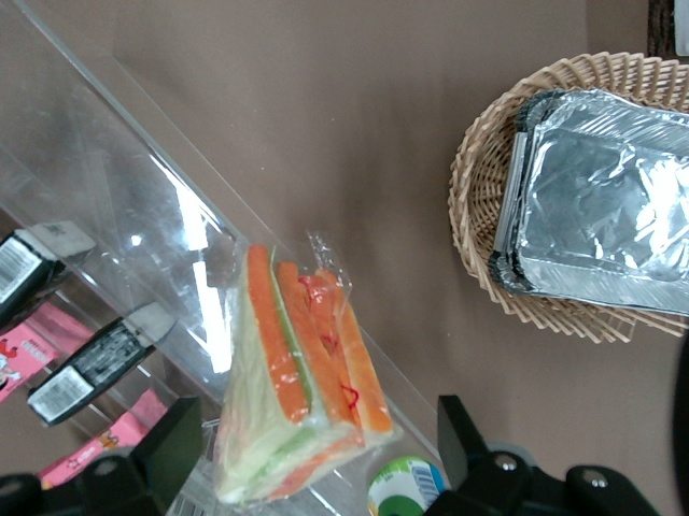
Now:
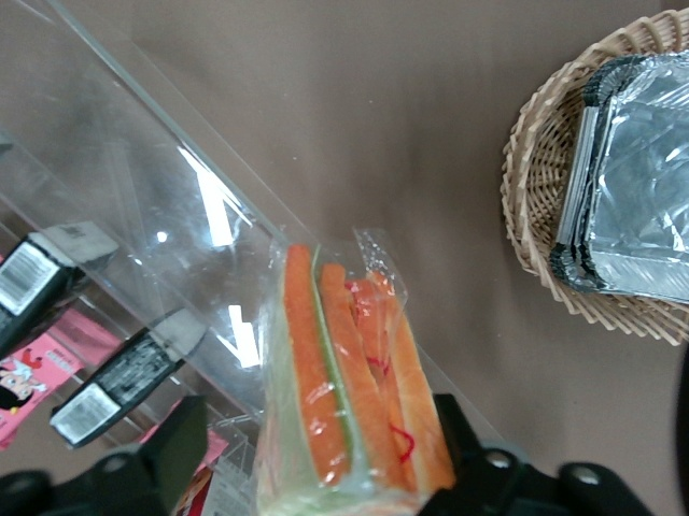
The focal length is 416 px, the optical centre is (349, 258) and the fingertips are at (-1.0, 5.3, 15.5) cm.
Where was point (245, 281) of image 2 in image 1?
[211, 274]
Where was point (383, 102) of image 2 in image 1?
[345, 120]
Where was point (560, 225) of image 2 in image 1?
[496, 234]
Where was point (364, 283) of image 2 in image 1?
[315, 277]
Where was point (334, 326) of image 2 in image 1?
[292, 310]
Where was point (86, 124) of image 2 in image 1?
[71, 135]
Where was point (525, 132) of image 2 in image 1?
[466, 152]
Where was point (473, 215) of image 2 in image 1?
[425, 224]
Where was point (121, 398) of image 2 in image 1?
[94, 379]
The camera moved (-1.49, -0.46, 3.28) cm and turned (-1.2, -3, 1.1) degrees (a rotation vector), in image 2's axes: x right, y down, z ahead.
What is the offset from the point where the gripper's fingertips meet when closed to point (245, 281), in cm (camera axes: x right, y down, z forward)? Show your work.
Same point in image 1: (211, 274)
Lens distortion: small, but the point shifts too little to triangulate reliably
Estimated depth ≈ 21.2 cm
Right of the camera = (x - centre x) · depth / focal length = (245 - 349) · 21.2 / 416 = -5.3 cm
Down from the camera = (y - centre y) · depth / focal length = (281 - 258) · 21.2 / 416 = 1.2 cm
From the fingertips = (right, down, depth) - fingertips = (-5.3, 1.2, 21.2) - (-1.0, 5.3, 15.5) = (-4.3, -4.1, 5.7) cm
Between the fingers? no
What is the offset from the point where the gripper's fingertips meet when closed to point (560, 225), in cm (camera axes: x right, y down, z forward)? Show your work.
Same point in image 1: (496, 234)
Lens distortion: small
Without the rotation = (496, 234) rotated by (1.2, 3, -1.1) degrees = (521, 222)
Disparity in x = 521 - 560 = -39 px
Pixels from centre = 521 - 349 = 172 px
Depth = (focal length · move right - pixels from centre · move ahead) / disparity = (416 · (-1.49) - 172 · 3.28) / (-39) = (-619.84 - 564.16) / (-39) = -1184 / (-39) = 30.4 cm
Right of the camera ≈ 15.6 cm
Down from the camera ≈ -2.5 cm
From the fingertips = (right, down, depth) - fingertips = (15.6, -2.5, 30.4) - (-1.0, 5.3, 15.5) = (16.6, -7.8, 14.9) cm
Between the fingers? no
